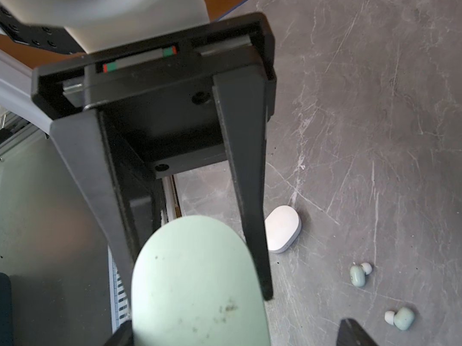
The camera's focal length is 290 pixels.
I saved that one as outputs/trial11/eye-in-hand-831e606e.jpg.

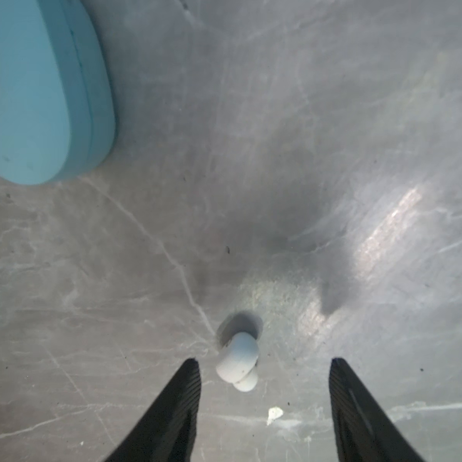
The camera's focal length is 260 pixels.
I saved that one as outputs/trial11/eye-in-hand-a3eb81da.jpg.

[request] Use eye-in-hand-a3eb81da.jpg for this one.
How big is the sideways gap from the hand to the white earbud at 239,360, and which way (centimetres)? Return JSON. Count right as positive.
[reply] {"right_cm": -1.0}
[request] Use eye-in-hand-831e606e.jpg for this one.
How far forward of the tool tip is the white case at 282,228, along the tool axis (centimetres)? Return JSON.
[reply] {"estimate_cm": 23.0}
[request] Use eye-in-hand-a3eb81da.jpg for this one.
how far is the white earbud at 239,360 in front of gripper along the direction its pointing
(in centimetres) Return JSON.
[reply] {"estimate_cm": 1.1}
